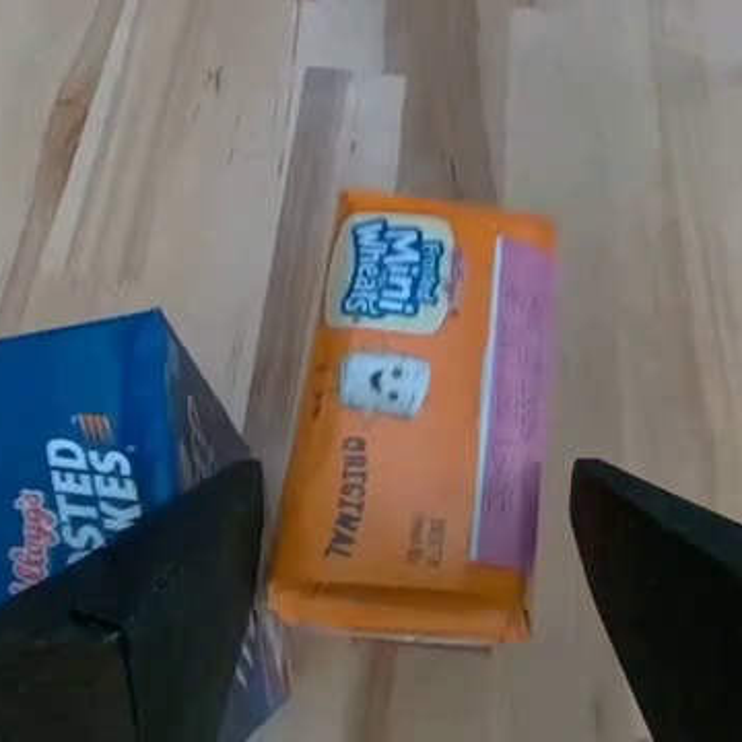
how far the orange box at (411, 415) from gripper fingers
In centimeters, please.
approx 1.4 centimeters
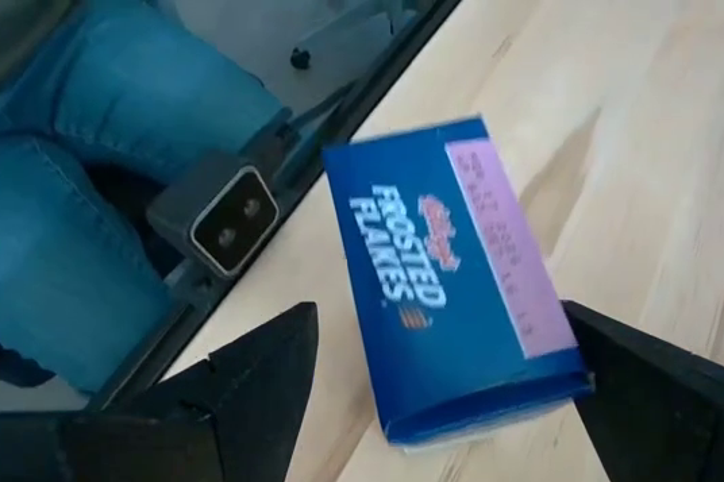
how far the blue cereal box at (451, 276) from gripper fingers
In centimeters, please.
approx 2.0 centimeters
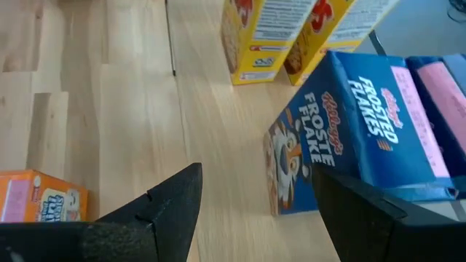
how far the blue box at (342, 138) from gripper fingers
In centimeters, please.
approx 3.9 centimeters
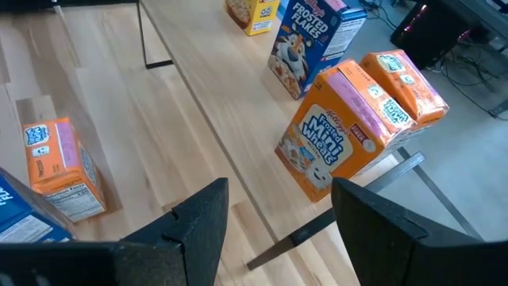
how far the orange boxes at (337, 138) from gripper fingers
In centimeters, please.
approx 9.6 centimeters
